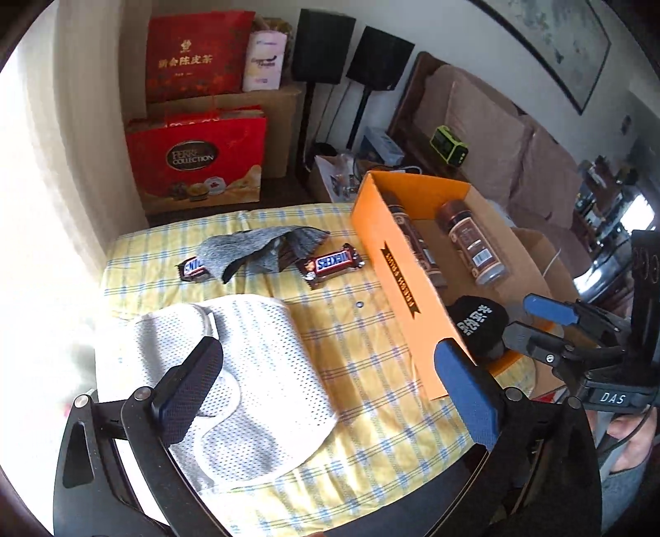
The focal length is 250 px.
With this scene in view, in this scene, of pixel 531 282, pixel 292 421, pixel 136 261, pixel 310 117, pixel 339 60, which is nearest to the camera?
pixel 292 421

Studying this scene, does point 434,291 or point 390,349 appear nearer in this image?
point 434,291

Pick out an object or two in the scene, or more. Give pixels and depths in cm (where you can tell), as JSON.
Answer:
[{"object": "dark grey sock", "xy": [264, 244]}, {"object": "yellow plaid cloth", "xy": [363, 343], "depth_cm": 27.9}]

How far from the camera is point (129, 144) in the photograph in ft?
1.159

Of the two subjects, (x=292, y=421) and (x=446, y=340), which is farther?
(x=292, y=421)

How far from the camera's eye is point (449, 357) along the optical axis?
0.090 metres

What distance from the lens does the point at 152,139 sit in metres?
0.372

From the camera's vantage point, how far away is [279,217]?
0.362 metres

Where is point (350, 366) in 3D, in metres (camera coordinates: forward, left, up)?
(0.259, -0.025, -0.108)

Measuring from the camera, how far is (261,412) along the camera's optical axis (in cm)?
20.5

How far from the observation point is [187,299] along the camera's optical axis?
25.7cm

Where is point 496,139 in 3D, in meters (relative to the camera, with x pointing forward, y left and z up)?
(0.810, -0.715, 0.539)

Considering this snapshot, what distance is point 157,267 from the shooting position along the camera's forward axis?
270 mm

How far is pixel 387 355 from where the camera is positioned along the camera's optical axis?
0.904 ft

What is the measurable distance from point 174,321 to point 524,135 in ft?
4.843

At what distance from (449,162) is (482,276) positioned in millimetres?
518

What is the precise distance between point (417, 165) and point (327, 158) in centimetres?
34.3

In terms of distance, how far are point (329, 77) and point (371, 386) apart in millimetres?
734
